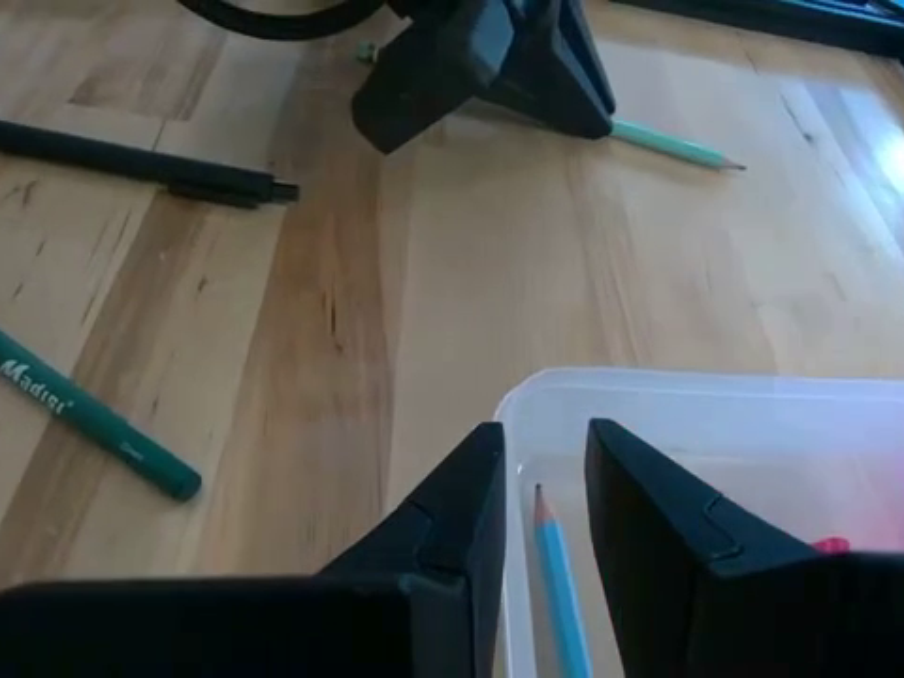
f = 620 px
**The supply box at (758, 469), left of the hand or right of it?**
Right.

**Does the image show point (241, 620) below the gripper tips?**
Yes.

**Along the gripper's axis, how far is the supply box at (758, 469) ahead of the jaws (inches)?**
2.3 inches.

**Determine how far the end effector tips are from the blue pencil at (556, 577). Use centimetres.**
5.8 centimetres.

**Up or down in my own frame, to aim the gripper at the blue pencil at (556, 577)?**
Down.

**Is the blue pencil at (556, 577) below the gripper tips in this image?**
Yes.

